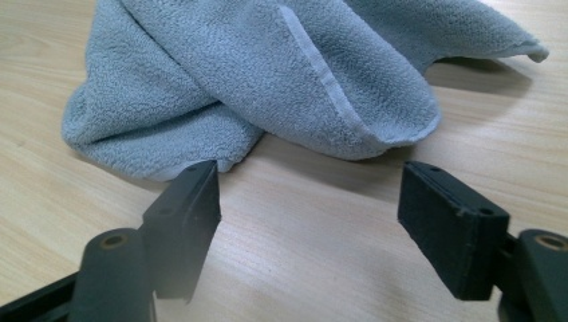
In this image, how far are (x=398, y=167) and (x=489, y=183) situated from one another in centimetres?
4.5

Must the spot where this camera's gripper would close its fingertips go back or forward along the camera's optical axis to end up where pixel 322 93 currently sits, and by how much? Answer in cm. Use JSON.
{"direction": "forward", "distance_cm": 3.3}

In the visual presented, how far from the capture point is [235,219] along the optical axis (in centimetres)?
16.3

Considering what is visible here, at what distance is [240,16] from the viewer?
0.543 ft

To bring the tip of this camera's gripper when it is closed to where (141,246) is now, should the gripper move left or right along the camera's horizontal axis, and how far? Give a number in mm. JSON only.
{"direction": "left", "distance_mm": 39}

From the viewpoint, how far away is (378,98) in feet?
0.537

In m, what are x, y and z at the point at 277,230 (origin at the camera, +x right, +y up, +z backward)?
(-0.003, -0.037, -0.155)

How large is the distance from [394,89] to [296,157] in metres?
0.068

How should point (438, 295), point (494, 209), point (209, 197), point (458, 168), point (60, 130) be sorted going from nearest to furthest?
point (494, 209)
point (209, 197)
point (438, 295)
point (458, 168)
point (60, 130)

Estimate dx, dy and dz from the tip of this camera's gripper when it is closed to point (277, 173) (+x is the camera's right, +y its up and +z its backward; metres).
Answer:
(-0.012, -0.001, -0.064)

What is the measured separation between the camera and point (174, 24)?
0.572 ft

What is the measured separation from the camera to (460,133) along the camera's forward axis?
0.169 m

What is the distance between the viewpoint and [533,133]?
16.0 centimetres

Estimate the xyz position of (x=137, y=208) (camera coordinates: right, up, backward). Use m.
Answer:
(-0.088, -0.029, -0.175)

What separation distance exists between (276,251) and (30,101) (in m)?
0.259

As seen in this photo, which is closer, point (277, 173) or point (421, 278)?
point (421, 278)

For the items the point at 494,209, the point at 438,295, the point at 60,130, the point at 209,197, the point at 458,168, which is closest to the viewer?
the point at 494,209

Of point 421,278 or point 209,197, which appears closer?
point 209,197

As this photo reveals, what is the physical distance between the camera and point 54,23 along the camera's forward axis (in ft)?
1.144

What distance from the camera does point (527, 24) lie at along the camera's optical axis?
223 mm

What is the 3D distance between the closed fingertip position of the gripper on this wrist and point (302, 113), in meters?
0.052

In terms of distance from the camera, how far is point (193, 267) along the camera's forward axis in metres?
0.076

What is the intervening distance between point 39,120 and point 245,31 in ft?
0.635

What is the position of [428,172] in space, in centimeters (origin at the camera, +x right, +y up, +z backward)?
(4.3, -0.3, -8.6)

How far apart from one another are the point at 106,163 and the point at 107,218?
1.67 inches

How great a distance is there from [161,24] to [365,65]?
0.407 feet
